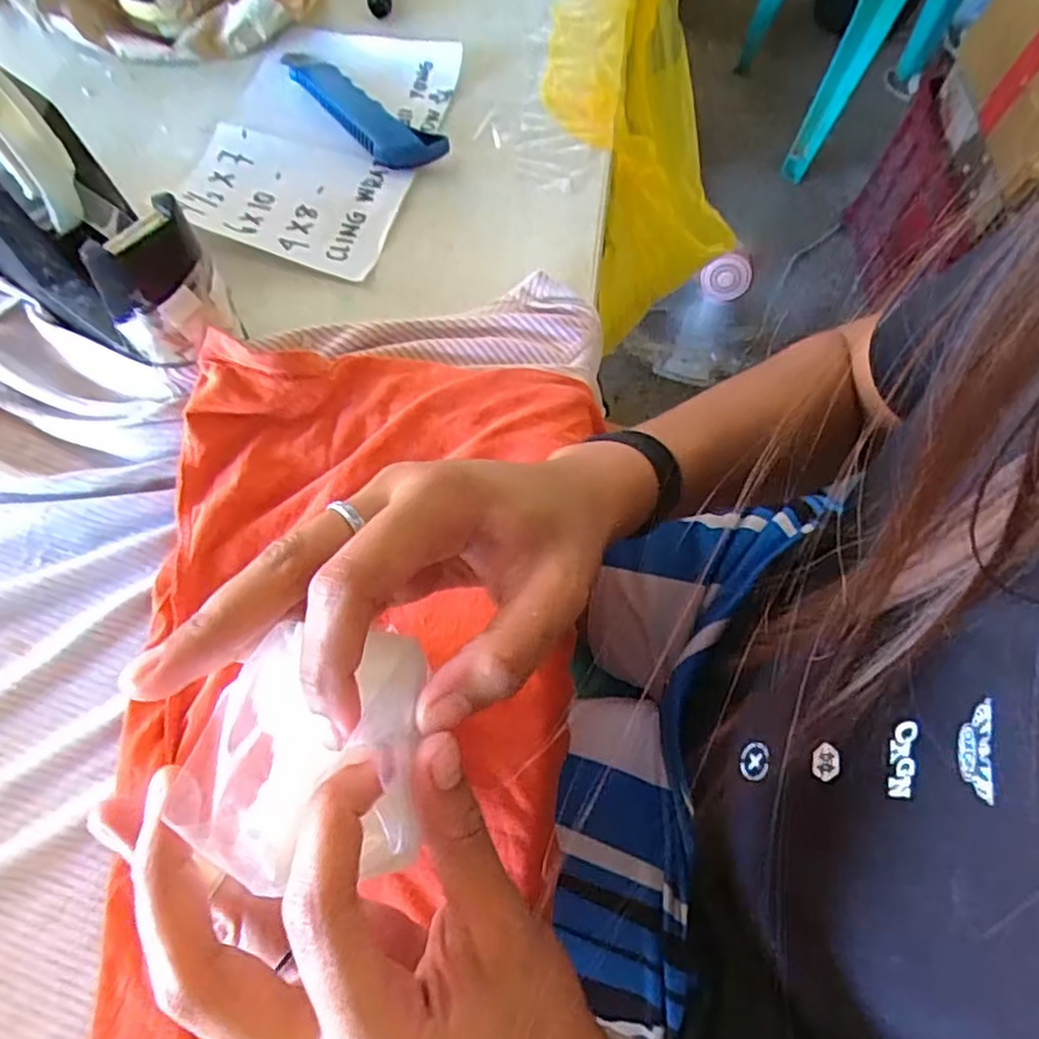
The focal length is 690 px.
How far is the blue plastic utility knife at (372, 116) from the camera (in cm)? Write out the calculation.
Opposite edges: (281, 59), (439, 159)
Physical size across the view ~ 12.2 cm
Size in pixels = sqrt((439 - 281)**2 + (159 - 59)**2) = 187 px
Depth = focal length * physical size / size in pixels = 690 * 12.2 / 187 = 45.0 cm
